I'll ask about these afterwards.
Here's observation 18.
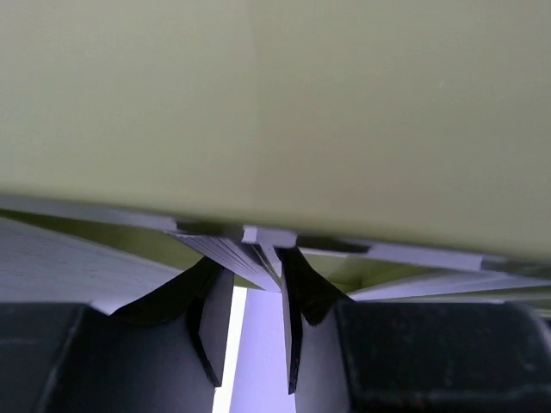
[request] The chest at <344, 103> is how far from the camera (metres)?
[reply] 0.045
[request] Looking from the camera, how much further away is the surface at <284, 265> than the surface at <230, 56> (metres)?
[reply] 0.064
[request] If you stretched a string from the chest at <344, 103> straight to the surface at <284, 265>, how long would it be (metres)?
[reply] 0.074
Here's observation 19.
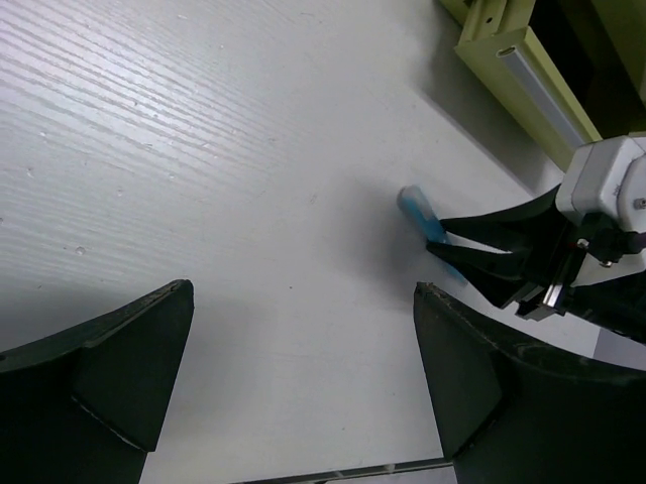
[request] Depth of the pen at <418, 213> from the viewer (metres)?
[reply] 0.329
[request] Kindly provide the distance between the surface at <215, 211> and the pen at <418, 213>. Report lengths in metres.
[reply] 0.174
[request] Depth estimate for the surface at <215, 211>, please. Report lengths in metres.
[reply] 0.231
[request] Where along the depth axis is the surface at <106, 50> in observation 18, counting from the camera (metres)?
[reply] 0.049
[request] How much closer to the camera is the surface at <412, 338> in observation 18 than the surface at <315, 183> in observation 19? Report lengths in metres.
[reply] 0.239
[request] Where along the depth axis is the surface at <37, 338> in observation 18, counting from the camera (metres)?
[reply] 0.032
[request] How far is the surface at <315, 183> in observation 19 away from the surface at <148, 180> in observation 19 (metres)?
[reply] 0.108
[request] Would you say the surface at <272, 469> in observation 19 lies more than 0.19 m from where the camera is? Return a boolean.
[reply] true
